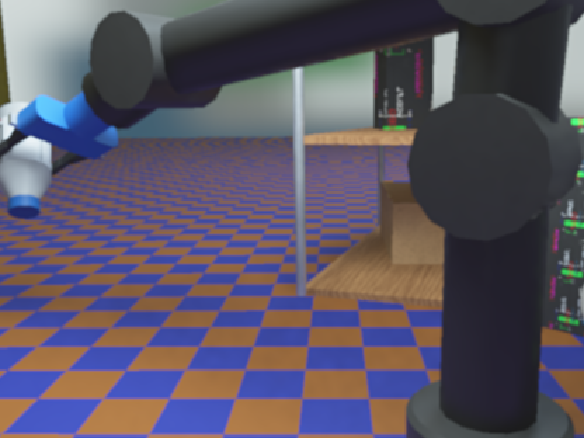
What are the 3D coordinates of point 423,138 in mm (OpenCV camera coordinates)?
(76, -47, 343)

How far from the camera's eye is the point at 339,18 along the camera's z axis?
390mm

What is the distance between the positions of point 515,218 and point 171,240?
0.853 metres

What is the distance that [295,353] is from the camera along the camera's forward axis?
1.911 feet

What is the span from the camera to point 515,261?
34.2 centimetres

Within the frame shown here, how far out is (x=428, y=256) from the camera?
855 millimetres

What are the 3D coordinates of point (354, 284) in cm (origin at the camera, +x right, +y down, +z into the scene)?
(8.1, 8.5, 77.4)

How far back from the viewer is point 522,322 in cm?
35.1

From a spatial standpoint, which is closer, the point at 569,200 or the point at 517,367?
the point at 517,367

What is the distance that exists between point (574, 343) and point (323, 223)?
2.271 ft

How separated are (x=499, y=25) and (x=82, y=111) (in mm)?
407

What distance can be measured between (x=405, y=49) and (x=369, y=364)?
0.538m

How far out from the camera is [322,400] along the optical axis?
48.6cm

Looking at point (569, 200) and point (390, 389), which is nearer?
point (390, 389)

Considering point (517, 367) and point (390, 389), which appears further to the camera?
point (390, 389)

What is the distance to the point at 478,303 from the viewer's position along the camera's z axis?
13.91 inches

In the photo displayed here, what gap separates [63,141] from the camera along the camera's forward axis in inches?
24.06
